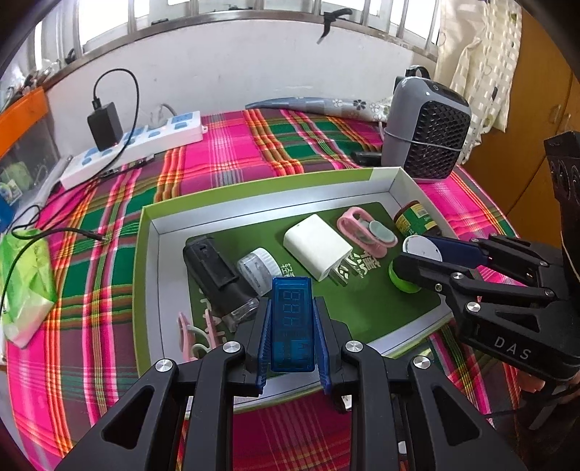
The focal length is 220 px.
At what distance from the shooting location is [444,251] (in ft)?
0.450

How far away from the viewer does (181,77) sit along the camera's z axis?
1.097 feet

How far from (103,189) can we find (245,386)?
29.7 centimetres

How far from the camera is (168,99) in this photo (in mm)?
360

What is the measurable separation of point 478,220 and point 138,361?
1.227 ft

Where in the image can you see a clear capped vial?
[258, 266]

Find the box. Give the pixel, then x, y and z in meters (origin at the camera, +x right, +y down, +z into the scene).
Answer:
[276, 188], at (-0.011, -0.046, 0.175)

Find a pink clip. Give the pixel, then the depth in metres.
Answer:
(363, 230), 0.163 metres

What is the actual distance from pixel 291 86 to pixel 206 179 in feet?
1.336

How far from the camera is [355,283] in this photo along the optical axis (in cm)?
15.7

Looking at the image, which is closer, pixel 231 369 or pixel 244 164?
pixel 231 369

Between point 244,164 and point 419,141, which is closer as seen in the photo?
point 419,141

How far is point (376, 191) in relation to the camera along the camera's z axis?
8.45 inches

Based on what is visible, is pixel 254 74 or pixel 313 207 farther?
pixel 254 74

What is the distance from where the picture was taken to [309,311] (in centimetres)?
11.1

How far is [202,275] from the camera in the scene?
131 mm

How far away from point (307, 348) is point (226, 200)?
0.123 metres

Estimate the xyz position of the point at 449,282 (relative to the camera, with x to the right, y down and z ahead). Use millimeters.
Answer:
(86, 19, 96)

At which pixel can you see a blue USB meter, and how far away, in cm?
[292,319], 10.9 cm

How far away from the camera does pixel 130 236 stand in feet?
0.548

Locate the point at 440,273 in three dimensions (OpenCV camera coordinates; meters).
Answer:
(0.088, 0.016, 0.108)

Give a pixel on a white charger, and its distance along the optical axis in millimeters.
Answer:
(317, 246), 150 millimeters
